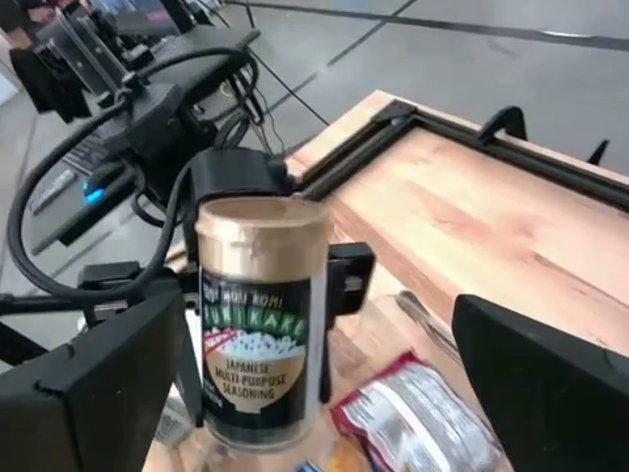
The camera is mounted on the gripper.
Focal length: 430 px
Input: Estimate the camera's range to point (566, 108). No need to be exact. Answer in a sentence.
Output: The distance between the lens and point (566, 108) is 188 centimeters.
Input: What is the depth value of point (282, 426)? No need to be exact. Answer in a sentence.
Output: Point (282, 426) appears at a camera distance of 19 centimeters.
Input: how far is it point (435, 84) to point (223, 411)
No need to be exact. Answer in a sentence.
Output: Taking depth into account, point (435, 84) and point (223, 411) are 252 centimeters apart.
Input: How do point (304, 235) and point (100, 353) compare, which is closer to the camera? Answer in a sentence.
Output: From the camera's viewpoint, the closer of point (304, 235) and point (100, 353) is point (100, 353).
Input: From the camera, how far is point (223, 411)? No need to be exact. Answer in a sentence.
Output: The camera sees point (223, 411) at a depth of 19 centimeters.
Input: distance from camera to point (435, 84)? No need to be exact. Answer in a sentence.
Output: The distance from the camera to point (435, 84) is 243 centimeters.
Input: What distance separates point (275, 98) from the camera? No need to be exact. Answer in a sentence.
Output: By my estimate, point (275, 98) is 325 centimeters from the camera.
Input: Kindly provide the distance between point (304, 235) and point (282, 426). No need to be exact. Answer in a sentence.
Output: Point (304, 235) and point (282, 426) are 9 centimeters apart.
